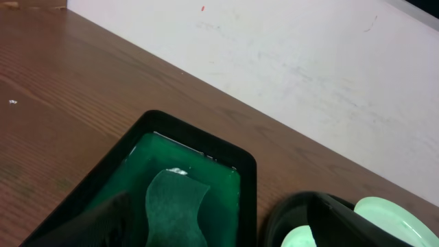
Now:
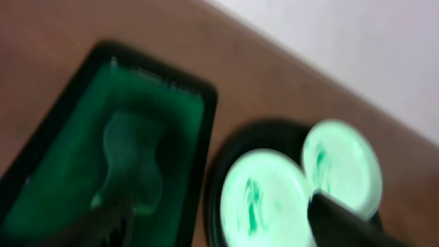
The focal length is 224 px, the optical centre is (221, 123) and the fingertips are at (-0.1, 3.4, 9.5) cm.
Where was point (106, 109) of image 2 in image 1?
[147, 172]
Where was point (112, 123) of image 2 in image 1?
[155, 179]
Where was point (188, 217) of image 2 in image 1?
out of view
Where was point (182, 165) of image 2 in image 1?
[227, 235]
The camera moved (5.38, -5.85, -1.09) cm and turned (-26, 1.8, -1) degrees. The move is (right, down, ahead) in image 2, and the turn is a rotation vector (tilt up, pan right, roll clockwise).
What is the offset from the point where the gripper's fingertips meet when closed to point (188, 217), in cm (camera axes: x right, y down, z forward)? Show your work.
Match in image 1: out of view, so can't triangulate
Depth ≈ 28.0 cm
Right of the camera = (x − centre x) × depth ÷ focal length = (188 − 221) × 28.0 ÷ 224 = -4.1 cm
Down from the camera = (y − centre y) × depth ÷ focal length = (217 − 123) × 28.0 ÷ 224 = 11.8 cm
From the fingertips = (right, down, depth) − fingertips = (-4.1, 11.8, 28.0) − (-0.1, 3.4, 9.5) = (-4.0, 8.4, 18.5) cm
If I closed now, would that point be between the fingertips? no
